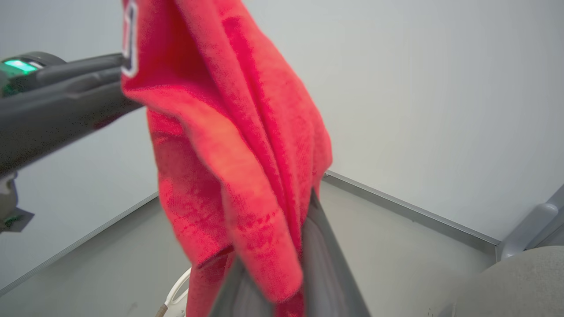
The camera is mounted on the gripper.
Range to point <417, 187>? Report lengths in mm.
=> 603
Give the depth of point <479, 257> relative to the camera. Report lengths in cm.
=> 58.5
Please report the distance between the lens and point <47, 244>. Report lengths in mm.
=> 507
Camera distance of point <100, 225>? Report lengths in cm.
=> 59.0
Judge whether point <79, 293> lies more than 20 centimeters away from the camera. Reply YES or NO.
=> YES.
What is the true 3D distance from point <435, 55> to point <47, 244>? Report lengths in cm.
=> 100.6
